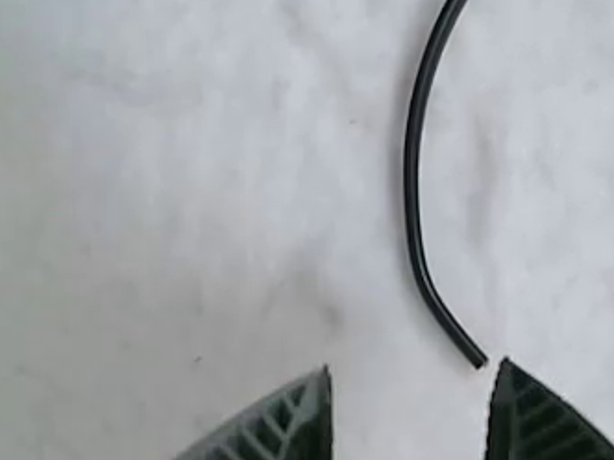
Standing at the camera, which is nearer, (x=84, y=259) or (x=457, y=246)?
(x=457, y=246)

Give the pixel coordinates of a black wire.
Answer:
(413, 170)

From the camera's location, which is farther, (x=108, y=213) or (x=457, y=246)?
(x=108, y=213)

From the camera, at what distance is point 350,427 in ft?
0.567

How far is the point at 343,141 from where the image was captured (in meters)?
0.183

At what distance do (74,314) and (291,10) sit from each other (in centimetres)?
8.4

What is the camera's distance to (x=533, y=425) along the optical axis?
0.110 metres

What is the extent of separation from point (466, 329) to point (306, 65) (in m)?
0.068

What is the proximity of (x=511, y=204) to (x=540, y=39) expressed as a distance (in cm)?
3.6

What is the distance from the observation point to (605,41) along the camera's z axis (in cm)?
17.1

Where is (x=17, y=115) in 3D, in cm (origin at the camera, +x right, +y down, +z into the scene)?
(-6.7, -2.7, 20.4)

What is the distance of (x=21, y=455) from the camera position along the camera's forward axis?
19.1 cm

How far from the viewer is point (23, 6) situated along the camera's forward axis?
0.208m

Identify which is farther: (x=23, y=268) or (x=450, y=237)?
(x=23, y=268)

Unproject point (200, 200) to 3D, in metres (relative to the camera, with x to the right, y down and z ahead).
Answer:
(-0.024, -0.007, 0.189)

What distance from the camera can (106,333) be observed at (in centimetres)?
19.0

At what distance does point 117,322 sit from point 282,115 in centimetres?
5.9

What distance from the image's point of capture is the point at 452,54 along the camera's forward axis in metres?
0.179
